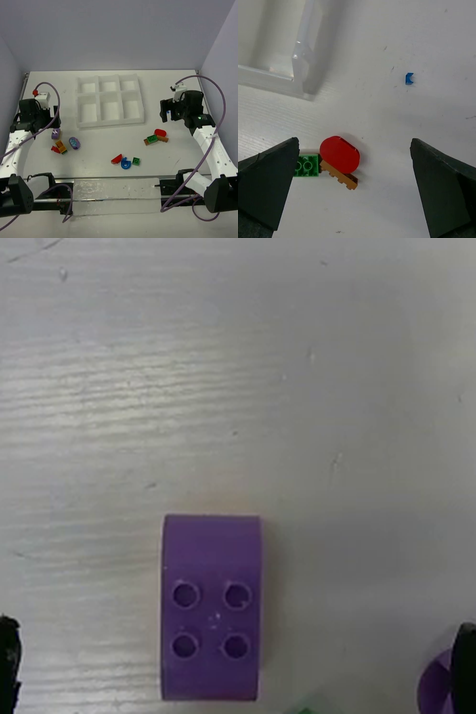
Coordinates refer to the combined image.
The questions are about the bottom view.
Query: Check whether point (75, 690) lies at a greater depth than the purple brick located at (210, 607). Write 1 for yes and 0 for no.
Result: 1
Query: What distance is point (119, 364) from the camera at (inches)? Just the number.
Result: 10.7
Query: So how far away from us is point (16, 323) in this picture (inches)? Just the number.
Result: 10.6
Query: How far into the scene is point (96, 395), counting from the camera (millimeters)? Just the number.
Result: 271
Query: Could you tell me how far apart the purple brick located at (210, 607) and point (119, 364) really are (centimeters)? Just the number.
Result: 9.5
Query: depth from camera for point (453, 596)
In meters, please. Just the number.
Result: 0.273
